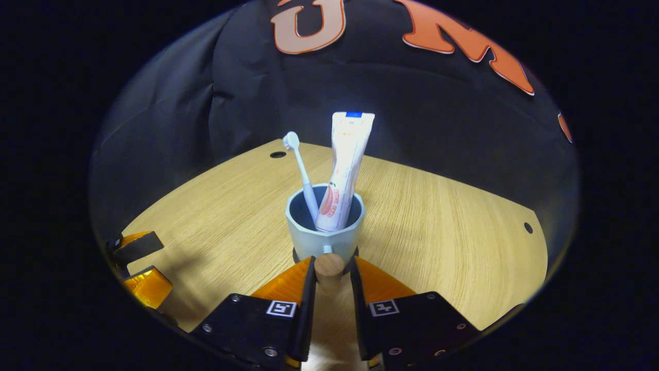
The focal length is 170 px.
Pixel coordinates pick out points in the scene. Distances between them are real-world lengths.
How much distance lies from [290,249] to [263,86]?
0.58 metres

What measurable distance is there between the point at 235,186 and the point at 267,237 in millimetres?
219

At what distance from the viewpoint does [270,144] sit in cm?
62.5

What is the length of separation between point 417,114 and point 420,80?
100 millimetres

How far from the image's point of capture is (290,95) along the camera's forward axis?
1.480 ft

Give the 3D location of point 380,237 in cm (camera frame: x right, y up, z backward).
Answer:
(7.9, -8.6, -24.8)

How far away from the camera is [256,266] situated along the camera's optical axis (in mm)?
202

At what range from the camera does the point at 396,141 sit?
1.334 ft

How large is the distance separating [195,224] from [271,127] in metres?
0.46

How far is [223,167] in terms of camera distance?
0.48m

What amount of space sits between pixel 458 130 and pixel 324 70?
1.280 ft

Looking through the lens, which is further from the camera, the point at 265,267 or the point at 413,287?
the point at 265,267

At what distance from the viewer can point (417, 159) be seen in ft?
1.34

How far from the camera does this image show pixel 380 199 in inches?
12.98

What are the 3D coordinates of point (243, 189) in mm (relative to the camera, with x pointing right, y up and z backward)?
(-216, 3, -366)

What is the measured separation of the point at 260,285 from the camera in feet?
0.58

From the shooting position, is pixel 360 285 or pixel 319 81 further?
pixel 319 81

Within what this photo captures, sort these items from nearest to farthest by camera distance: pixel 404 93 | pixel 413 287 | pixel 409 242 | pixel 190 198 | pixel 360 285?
pixel 360 285
pixel 413 287
pixel 409 242
pixel 404 93
pixel 190 198

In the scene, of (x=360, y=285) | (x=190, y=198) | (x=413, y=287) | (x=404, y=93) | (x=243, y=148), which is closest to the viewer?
(x=360, y=285)

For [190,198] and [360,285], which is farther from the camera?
[190,198]

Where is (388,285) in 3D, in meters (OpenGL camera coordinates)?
(0.040, -0.074, -0.090)

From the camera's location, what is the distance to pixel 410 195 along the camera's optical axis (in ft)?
1.11
